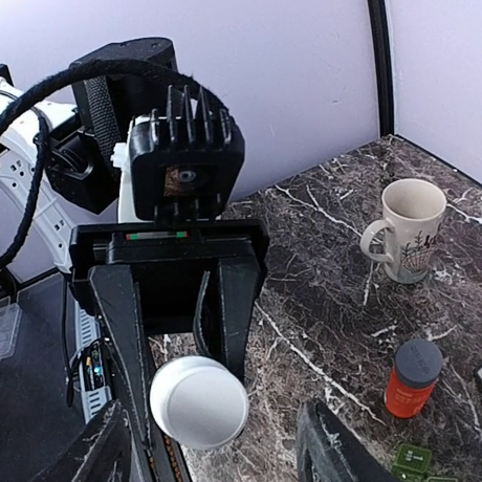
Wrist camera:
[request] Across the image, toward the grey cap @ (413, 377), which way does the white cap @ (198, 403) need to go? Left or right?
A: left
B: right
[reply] B
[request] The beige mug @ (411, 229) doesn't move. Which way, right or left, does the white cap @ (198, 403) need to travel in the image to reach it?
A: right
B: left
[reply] A
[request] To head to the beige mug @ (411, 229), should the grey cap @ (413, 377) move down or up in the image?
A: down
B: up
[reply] B
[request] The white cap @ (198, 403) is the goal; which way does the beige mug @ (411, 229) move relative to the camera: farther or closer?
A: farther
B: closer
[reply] B
